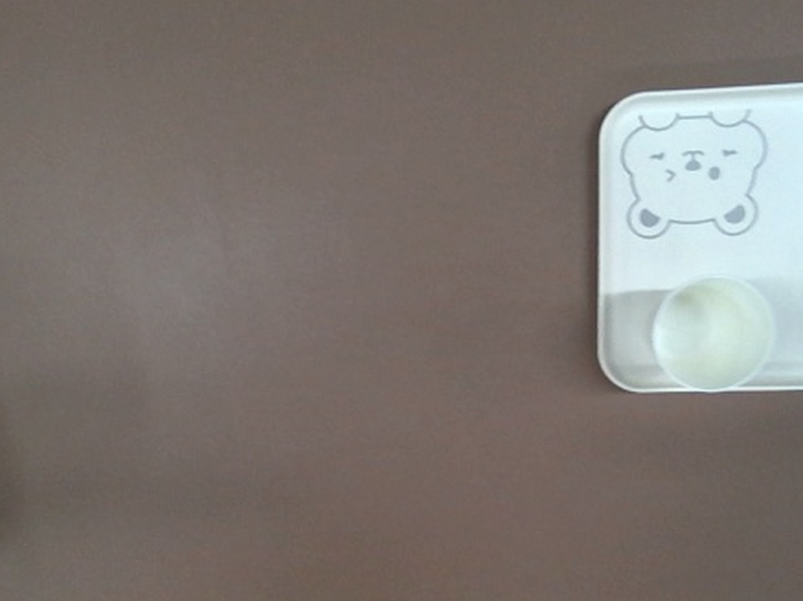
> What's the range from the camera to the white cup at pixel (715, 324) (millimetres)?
~541 millimetres
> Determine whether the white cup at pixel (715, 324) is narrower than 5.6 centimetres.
No
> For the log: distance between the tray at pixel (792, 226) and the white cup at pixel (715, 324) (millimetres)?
~89 millimetres
